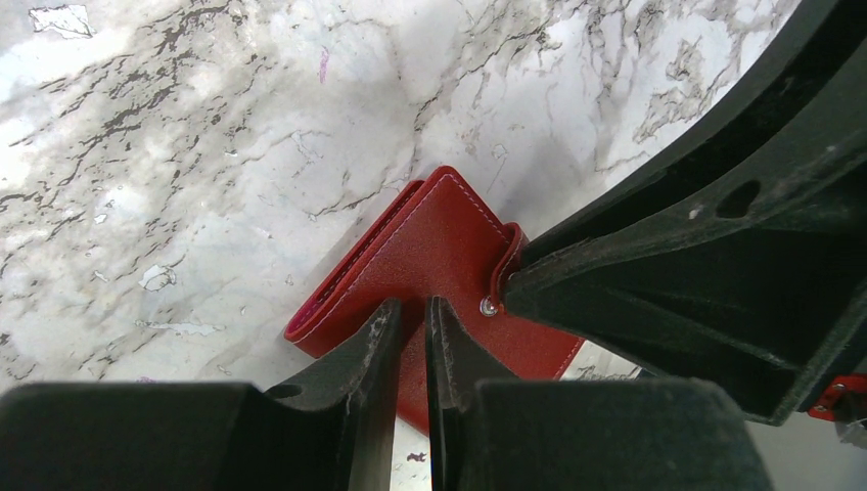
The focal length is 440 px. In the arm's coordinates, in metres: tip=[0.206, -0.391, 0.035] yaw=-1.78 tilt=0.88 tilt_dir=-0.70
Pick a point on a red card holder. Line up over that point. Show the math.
Red card holder: pixel (438, 248)
Going straight down, the gripper lands at: (390, 295)
Offset right in the image ≈ 0.013 m
Offset up in the image ≈ 0.018 m
Image right, in the arm's axes = (cos(yaw), sin(yaw)) = (cos(-1.78), sin(-1.78)) = (-0.208, -0.978)
Image up, in the arm's axes = (-sin(yaw), cos(yaw)) = (0.978, -0.208)
Move = offset right * image right + offset up * image up = 0.013 * (-0.208, -0.978) + 0.018 * (0.978, -0.208) = (0.015, -0.016) m
New position = tip + move = (0.206, -0.391) + (0.015, -0.016) = (0.221, -0.407) m
Length of the move = sqrt(0.015^2 + (-0.016)^2) = 0.022 m
Lined up before moving (within 0.02 m)? 0.022 >= 0.02, so no
